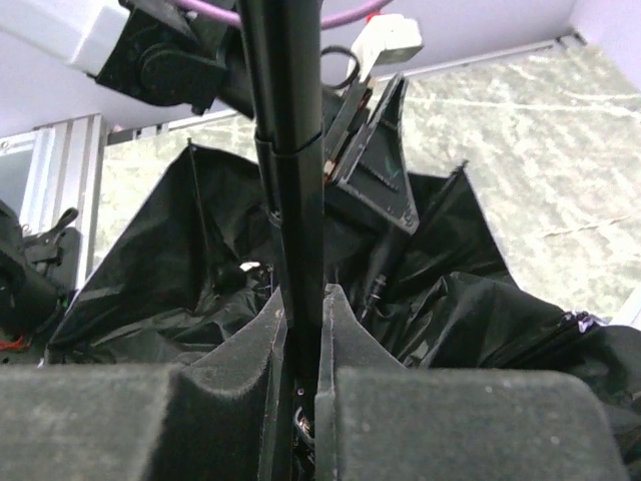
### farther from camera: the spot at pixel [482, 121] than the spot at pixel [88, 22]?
Yes

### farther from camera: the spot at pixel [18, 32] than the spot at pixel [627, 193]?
No

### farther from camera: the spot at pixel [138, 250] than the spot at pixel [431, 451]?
Yes

